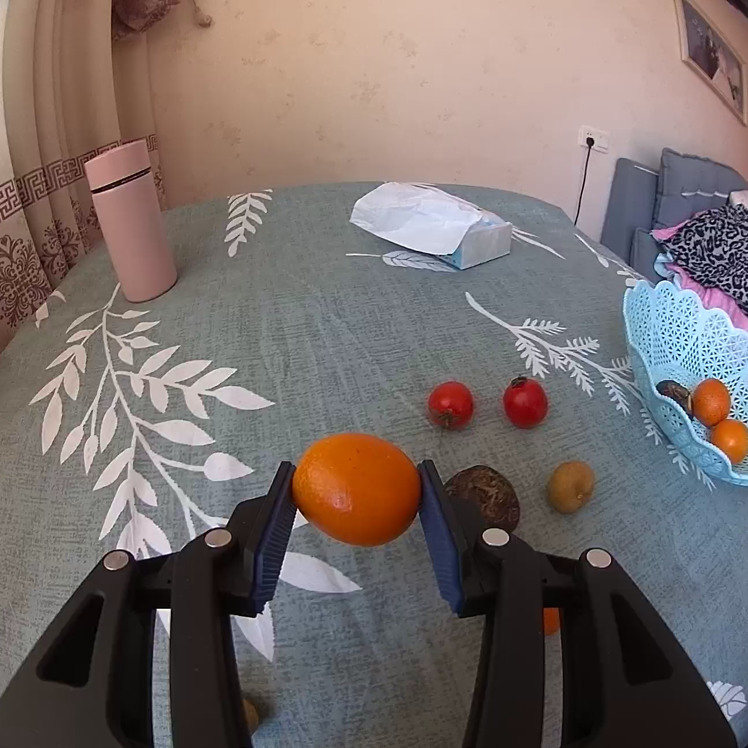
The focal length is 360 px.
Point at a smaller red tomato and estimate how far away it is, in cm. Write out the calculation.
Location: (451, 403)
Opposite edges: (430, 394), (472, 415)
Span in pixels = sqrt((472 - 430)^2 + (415 - 394)^2) = 47 px
Real span ≈ 2.7 cm
Distance = focal length * real span / span in pixels = 360 * 2.7 / 47 = 20.7 cm
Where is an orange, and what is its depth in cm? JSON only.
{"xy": [355, 484], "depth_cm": 10.0}
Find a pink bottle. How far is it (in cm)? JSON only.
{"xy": [125, 198], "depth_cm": 23.9}
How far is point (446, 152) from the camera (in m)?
0.945
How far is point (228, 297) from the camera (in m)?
0.299
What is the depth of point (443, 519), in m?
0.088
